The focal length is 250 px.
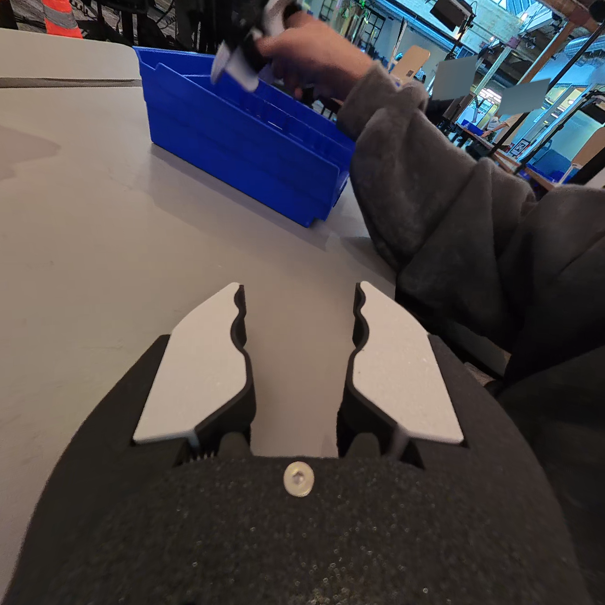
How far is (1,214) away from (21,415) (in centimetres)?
18.2

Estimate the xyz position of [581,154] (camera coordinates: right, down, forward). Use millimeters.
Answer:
(1976, -1049, 1796)

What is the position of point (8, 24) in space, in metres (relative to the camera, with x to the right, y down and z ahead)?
(-1.765, -1.674, 1.526)

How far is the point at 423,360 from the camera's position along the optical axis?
0.08 meters

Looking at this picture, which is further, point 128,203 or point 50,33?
point 50,33

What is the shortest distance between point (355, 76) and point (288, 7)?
13.2 centimetres

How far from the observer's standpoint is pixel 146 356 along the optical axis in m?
0.08

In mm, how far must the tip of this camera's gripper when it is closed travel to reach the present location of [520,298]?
310

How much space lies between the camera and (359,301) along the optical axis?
12.0 centimetres

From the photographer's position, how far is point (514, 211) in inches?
12.25

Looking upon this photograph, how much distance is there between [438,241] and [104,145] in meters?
0.45

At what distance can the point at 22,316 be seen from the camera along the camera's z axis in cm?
17.6

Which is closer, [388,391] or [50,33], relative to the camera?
[388,391]

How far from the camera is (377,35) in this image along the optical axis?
15.489ft

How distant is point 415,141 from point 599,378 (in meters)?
0.30

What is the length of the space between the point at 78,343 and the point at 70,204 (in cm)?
16.0

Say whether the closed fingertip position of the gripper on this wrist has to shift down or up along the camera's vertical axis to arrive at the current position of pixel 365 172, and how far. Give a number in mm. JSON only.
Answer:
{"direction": "up", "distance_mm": 161}

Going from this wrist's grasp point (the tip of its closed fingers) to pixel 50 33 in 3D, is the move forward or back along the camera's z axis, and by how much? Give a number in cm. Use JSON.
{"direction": "forward", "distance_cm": 107.8}

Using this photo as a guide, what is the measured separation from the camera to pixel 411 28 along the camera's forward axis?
4.67 m

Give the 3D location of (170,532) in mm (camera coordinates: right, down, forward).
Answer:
(-22, 38, 43)

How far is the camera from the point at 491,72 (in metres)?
4.79

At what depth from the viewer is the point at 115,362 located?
0.18m

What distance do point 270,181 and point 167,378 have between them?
0.34 metres

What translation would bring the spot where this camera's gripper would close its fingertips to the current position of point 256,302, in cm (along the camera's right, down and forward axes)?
(-4.7, 0.9, 12.2)

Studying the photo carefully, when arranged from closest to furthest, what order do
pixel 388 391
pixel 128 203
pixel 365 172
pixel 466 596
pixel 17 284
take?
1. pixel 466 596
2. pixel 388 391
3. pixel 17 284
4. pixel 128 203
5. pixel 365 172

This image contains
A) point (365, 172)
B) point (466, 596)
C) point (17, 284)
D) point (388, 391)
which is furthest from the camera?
point (365, 172)

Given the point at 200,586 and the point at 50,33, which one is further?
the point at 50,33
